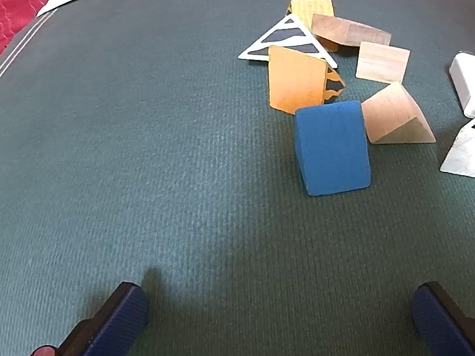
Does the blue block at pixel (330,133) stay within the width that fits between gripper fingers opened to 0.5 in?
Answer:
No
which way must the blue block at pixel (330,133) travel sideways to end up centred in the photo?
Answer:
Left
